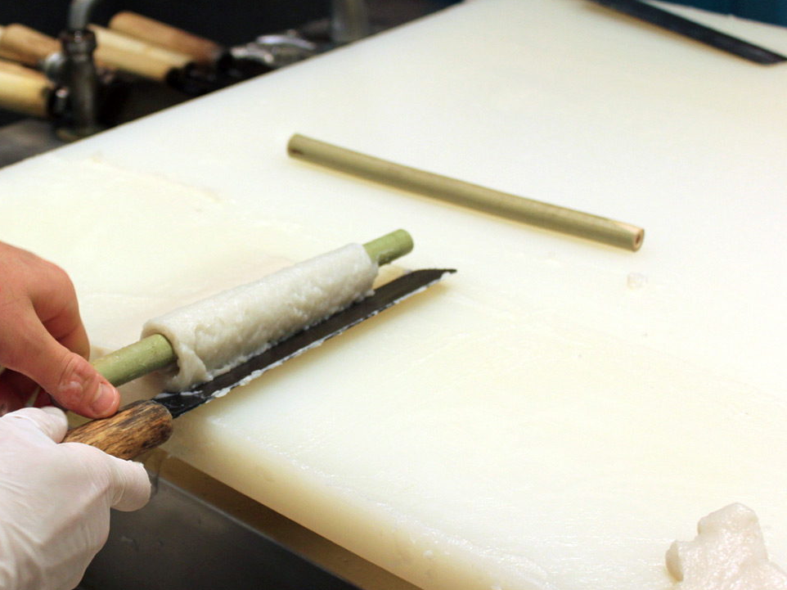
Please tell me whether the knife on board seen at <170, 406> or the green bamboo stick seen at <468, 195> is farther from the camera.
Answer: The green bamboo stick.
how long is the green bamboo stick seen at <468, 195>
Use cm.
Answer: 24.4 cm.
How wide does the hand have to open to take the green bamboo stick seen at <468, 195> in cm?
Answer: 1.5 cm.
